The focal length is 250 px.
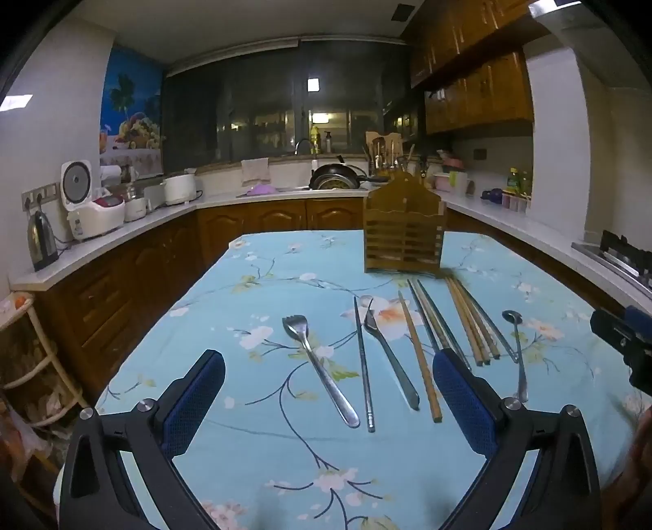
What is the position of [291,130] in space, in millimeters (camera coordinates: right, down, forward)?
(-314, -1231, 1809)

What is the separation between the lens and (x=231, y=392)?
0.691ft

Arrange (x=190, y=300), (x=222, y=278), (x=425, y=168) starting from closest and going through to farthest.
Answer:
(x=190, y=300)
(x=222, y=278)
(x=425, y=168)

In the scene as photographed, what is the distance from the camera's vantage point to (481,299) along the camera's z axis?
1.160 feet

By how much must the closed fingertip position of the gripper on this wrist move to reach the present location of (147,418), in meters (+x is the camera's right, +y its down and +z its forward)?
(-0.056, 0.008, -0.078)

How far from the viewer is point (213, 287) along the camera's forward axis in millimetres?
417

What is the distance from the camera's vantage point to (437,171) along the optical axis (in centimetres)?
170.7

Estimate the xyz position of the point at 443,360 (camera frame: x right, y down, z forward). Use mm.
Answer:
(49, 35, 95)

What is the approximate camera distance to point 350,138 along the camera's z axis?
72.30 inches

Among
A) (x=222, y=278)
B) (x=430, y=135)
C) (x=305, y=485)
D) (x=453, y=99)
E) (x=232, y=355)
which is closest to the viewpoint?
(x=305, y=485)

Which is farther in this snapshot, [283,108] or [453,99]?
[283,108]

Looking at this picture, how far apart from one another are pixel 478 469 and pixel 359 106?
2.266 metres

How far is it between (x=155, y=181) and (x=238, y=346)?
7.043ft

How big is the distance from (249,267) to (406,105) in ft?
6.841

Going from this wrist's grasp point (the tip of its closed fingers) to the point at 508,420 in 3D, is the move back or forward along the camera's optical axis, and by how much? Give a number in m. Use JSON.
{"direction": "back", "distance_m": 0.078}

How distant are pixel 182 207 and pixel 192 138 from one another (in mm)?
965

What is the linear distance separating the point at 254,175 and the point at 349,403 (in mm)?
1928

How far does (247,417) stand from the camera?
0.186 metres

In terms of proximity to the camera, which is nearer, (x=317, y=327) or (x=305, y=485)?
(x=305, y=485)

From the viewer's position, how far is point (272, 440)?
166 mm

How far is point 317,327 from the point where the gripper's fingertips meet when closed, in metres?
0.183

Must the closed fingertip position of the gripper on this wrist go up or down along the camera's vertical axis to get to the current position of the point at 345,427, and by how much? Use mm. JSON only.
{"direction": "down", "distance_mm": 86}

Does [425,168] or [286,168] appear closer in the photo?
[425,168]

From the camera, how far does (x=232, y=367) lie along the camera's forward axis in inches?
9.52

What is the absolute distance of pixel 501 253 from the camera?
54.9 cm

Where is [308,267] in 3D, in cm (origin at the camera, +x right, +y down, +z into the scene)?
(-4.1, -2.4, 49.2)

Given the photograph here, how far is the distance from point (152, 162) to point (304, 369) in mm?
2314
